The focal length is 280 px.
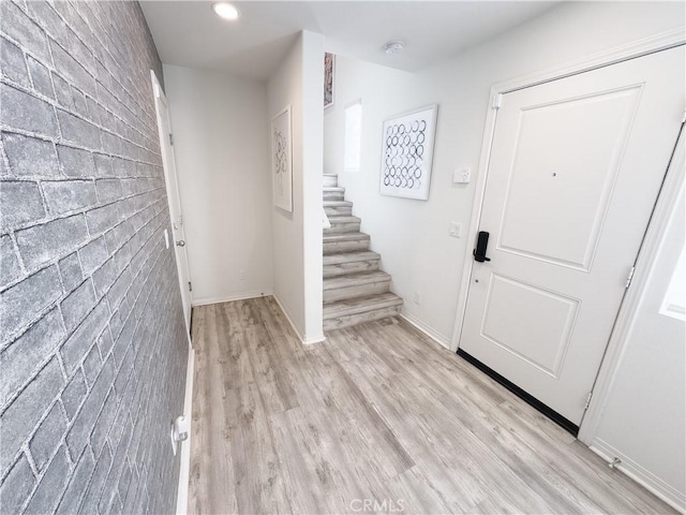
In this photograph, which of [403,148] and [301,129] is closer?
[301,129]

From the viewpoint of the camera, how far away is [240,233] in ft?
10.5

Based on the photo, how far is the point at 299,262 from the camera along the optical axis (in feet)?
7.92

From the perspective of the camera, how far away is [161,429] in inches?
43.4

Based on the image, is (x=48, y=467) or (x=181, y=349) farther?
(x=181, y=349)

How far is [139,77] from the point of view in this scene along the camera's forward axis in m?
1.43

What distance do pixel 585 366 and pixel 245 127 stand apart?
3400 millimetres

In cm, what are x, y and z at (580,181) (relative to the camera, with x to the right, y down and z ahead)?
(130, -42, 153)

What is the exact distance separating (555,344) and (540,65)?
1674 millimetres

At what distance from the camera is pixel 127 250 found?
906 millimetres

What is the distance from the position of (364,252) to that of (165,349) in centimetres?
240

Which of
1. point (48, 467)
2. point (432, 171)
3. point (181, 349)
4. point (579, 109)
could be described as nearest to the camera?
point (48, 467)

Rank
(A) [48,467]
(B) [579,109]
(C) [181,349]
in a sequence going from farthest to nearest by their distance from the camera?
(C) [181,349], (B) [579,109], (A) [48,467]

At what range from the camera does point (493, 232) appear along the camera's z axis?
6.52 ft

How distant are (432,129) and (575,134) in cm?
107

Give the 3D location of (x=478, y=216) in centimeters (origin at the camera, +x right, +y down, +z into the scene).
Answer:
(101, -31, 207)

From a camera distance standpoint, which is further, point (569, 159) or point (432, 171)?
point (432, 171)

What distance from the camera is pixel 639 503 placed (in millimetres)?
1313

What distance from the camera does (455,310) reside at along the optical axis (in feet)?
7.77

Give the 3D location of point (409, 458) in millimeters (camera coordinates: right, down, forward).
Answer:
(359, 1078, 1495)

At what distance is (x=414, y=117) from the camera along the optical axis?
2553 millimetres

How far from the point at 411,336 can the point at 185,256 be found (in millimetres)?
2395

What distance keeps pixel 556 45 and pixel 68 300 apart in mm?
2370
